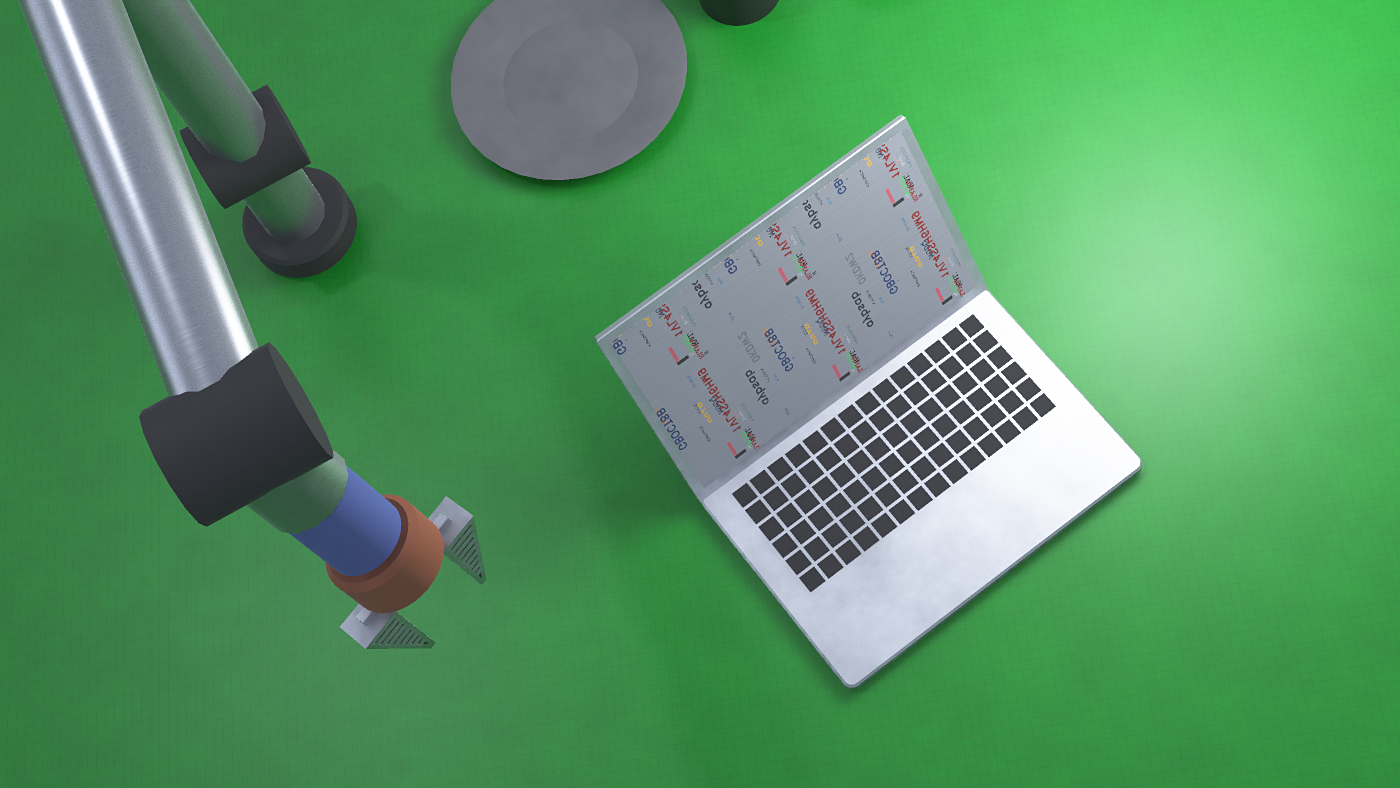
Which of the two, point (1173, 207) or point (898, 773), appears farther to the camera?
point (1173, 207)

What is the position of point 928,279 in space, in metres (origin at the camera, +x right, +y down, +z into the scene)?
(0.196, -0.098, 1.724)

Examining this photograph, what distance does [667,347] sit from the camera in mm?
1640

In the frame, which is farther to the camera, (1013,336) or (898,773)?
(1013,336)

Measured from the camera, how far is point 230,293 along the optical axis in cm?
118.4

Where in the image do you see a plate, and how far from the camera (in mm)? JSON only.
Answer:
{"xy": [567, 83], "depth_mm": 1897}

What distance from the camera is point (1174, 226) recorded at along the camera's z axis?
1.766 metres

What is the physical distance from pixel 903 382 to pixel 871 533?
13.9cm

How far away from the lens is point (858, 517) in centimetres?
169.4

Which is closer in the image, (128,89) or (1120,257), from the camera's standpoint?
(128,89)

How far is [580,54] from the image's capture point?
1.907m

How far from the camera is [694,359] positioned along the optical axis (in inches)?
65.19

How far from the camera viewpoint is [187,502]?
114.2 centimetres

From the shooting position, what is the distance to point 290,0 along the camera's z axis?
6.493 ft

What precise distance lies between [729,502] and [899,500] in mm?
144

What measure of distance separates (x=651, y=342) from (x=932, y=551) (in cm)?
29.4

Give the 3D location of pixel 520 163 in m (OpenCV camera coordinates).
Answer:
(-0.166, -0.213, 1.861)

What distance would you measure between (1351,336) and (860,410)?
0.421 metres
